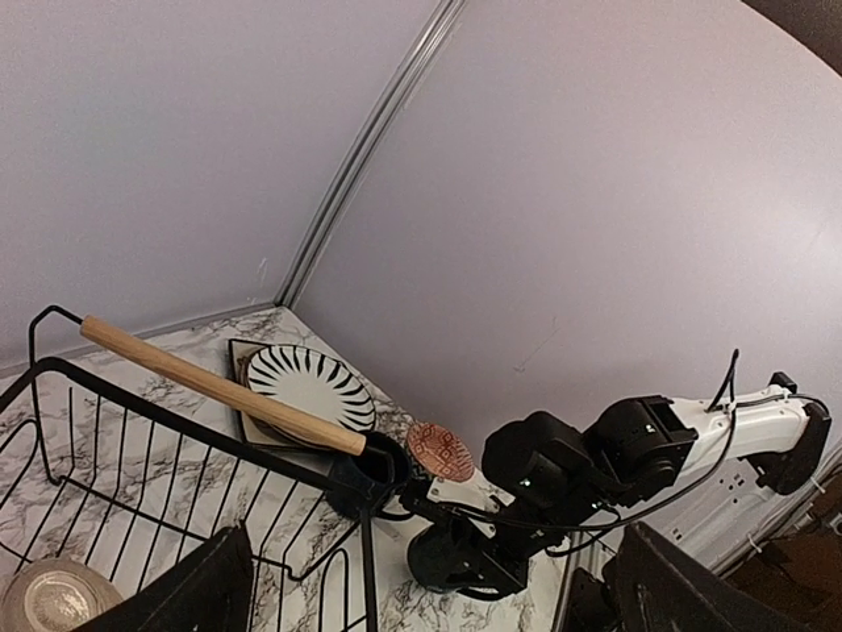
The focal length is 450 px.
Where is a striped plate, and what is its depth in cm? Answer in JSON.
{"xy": [291, 374], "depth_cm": 64.1}
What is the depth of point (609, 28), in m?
0.565
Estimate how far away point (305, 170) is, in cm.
68.1
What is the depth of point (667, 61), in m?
0.542
